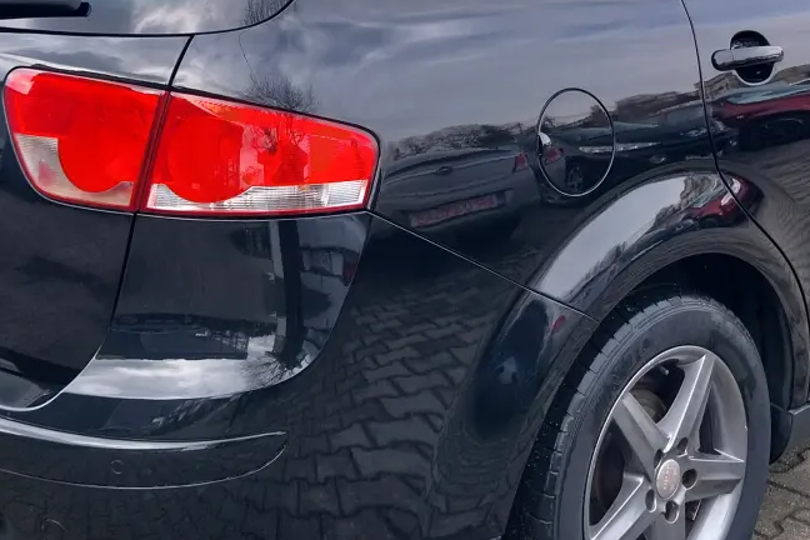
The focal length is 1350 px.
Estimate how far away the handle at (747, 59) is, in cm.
229.9
